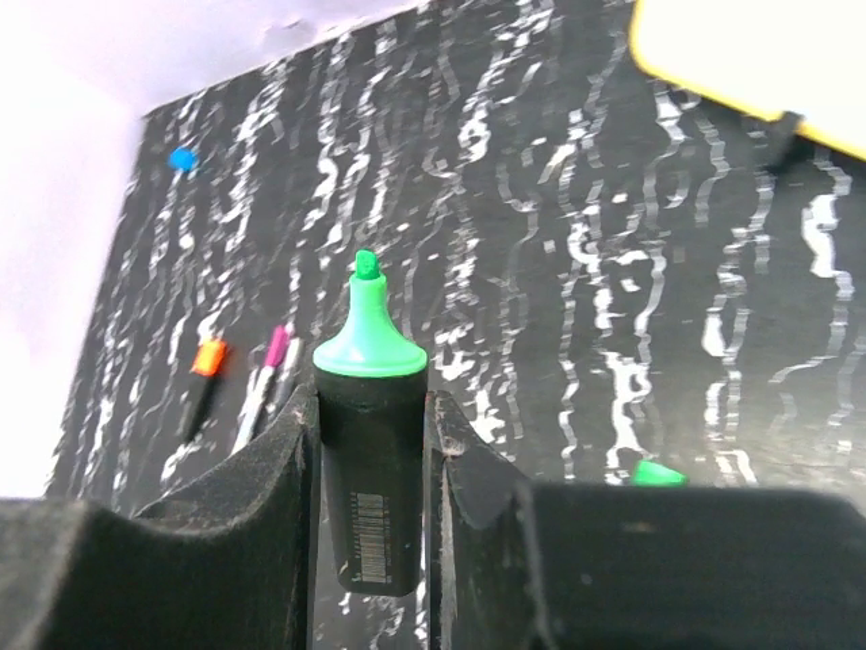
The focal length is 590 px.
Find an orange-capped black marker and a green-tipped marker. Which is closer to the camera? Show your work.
Orange-capped black marker: at (211, 352), depth ≈ 59.9 cm
Green-tipped marker: at (371, 364), depth ≈ 13.2 cm
Comparison: 13.2 < 59.9
Closer: green-tipped marker
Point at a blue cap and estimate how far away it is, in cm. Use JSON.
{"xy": [183, 159], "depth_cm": 75.1}
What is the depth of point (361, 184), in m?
0.571
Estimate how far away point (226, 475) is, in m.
0.089
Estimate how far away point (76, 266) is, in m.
0.808
